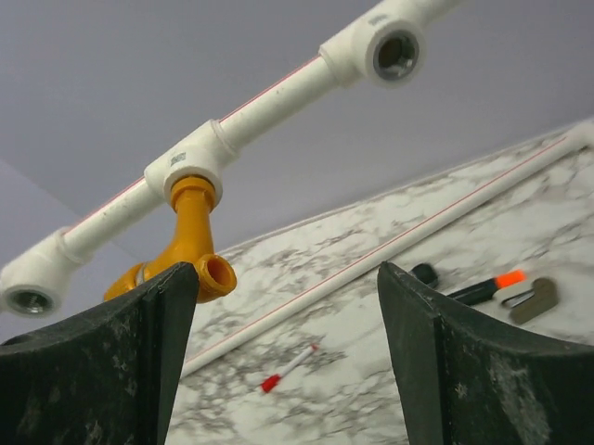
depth of the surface at (507, 333):
77 mm
the surface at (98, 384) camera depth:
79 mm
distance from camera to the surface at (423, 216):
637 mm
the surface at (219, 32) ↔ the surface at (557, 264) distance:
577 mm
the surface at (557, 264) depth from viewpoint:
459 mm
distance camera to the surface at (576, 106):
582 mm
the surface at (219, 32) distance to camera:
554 mm
